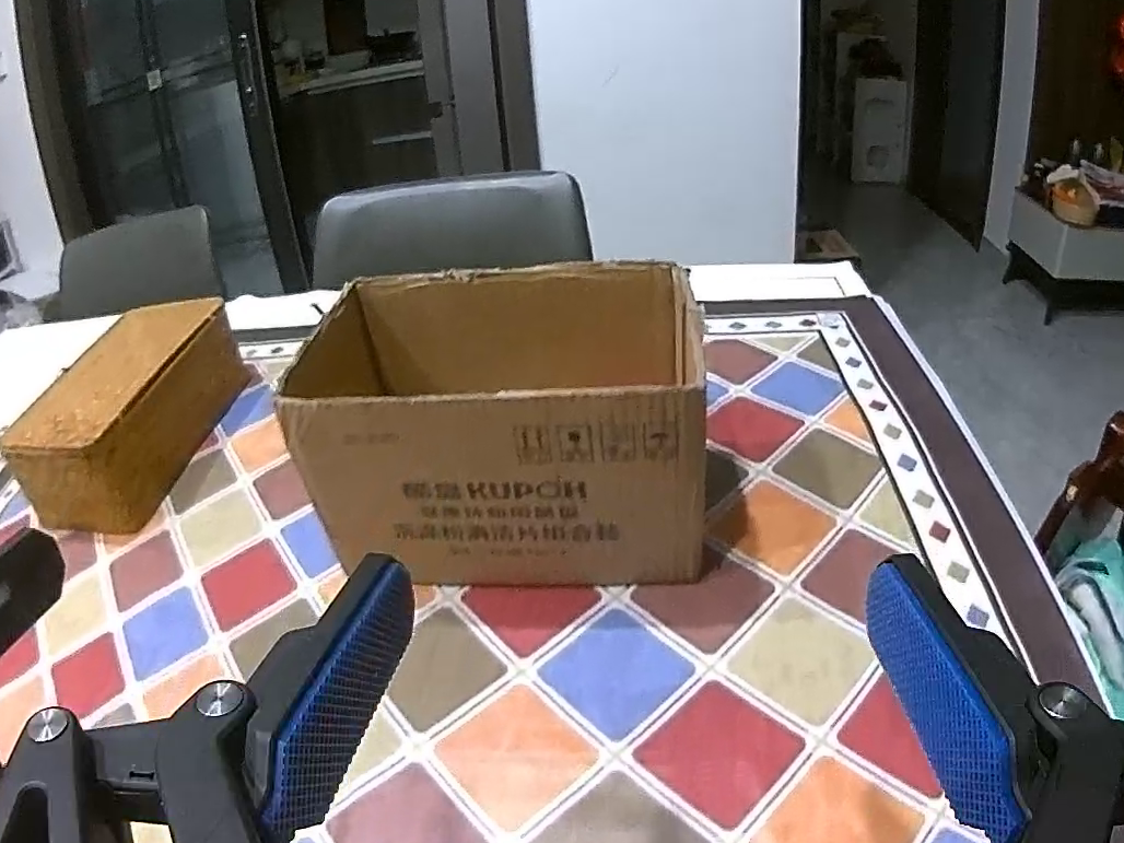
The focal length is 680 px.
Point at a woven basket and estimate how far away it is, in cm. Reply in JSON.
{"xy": [120, 401], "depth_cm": 44.0}
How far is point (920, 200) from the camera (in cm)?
329.2
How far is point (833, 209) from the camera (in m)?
3.157
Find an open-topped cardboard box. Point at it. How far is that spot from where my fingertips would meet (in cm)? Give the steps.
Where the fingertips would meet: pixel (645, 557), depth ~ 12.9 cm
Open-topped cardboard box: pixel (511, 440), depth ~ 33.6 cm
Forward = object depth - fingertip depth = 33.6 - 12.9 = 20.7 cm
Right of the fingertips ~ -6.6 cm
Down from the fingertips ~ -0.2 cm
Straight-line distance = sqrt(forward**2 + right**2 + down**2) = sqrt(20.7**2 + (-6.6)**2 + (-0.2)**2) = 21.7 cm
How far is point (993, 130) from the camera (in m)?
2.433
